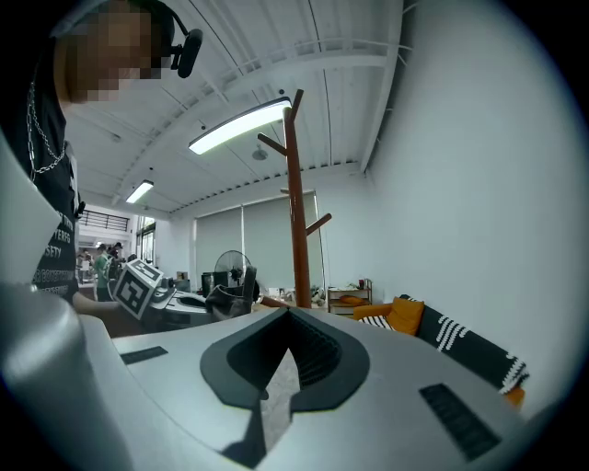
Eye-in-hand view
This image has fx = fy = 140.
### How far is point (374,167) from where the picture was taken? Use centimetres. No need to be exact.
202 cm.

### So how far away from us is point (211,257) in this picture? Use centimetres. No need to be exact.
325 cm.

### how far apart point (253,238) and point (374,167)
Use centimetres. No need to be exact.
272 cm.

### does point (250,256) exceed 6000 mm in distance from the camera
No.

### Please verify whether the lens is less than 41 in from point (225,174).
No.

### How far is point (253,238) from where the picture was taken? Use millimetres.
2982 mm.

